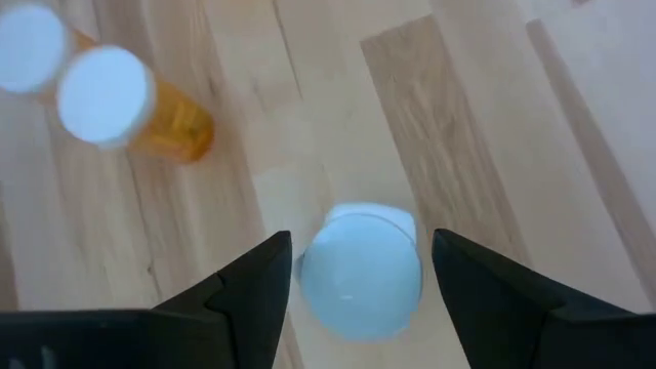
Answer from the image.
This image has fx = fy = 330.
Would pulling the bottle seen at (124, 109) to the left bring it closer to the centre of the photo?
No

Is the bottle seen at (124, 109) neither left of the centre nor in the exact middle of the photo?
No

